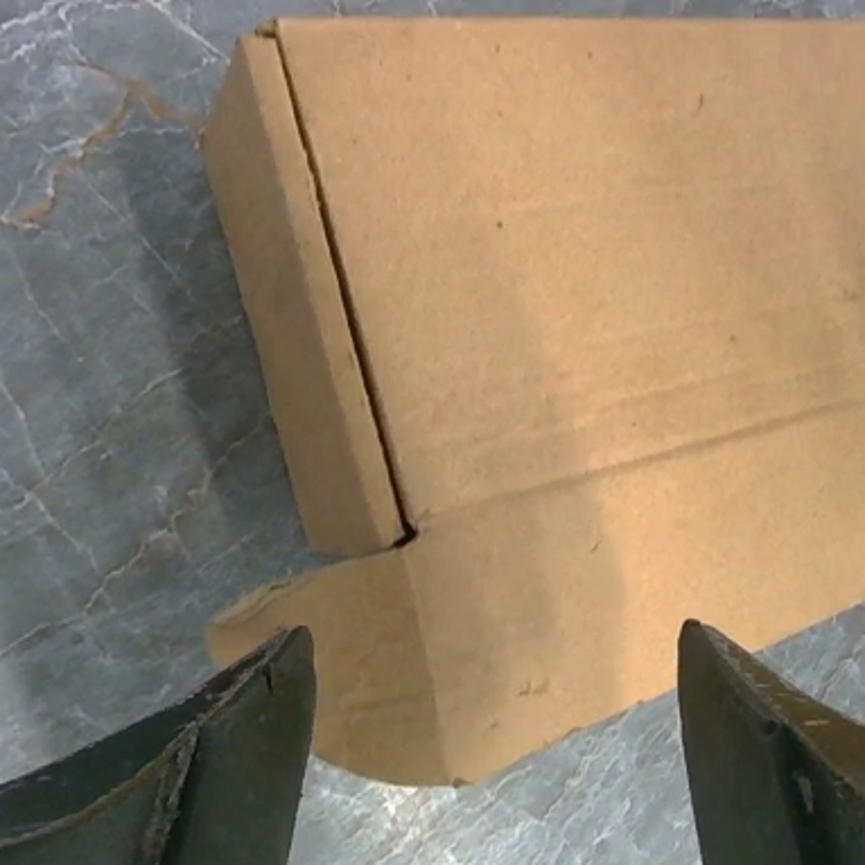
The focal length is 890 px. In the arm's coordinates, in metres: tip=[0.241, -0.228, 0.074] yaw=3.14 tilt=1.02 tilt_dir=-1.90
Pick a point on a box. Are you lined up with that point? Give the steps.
Box: at (628, 378)
Spot straight below the gripper: (458, 649)
Gap right in the image ≈ 0.037 m
Gap up in the image ≈ 0.053 m
Image right, in the arm's axes = (cos(yaw), sin(yaw)) = (cos(3.14), sin(3.14)) = (-1.000, 0.002)
Image up, in the arm's axes = (-sin(yaw), cos(yaw)) = (-0.002, -1.000)
Move = gap right * image right + gap up * image up = 0.037 * (-1.000, 0.002) + 0.053 * (-0.002, -1.000) = (-0.037, -0.053) m
Target = tip + move = (0.241, -0.228) + (-0.037, -0.053) = (0.204, -0.281) m
Length of the move = sqrt((-0.037)^2 + (-0.053)^2) = 0.065 m
Lined up (within 0.02 m)? 0.065 >= 0.02, so no
